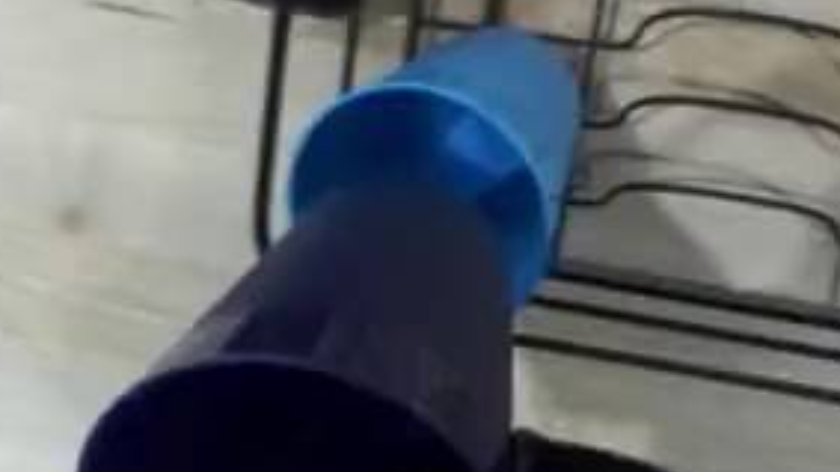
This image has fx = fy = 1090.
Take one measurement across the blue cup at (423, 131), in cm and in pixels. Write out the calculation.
Actual size: about 6.6 cm
Endpoints: (337, 99), (565, 185)
Size in pixels = sqrt((565 - 337)^2 + (185 - 99)^2) = 244 px
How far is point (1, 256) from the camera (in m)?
0.44
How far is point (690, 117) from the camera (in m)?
0.39
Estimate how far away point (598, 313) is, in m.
0.41
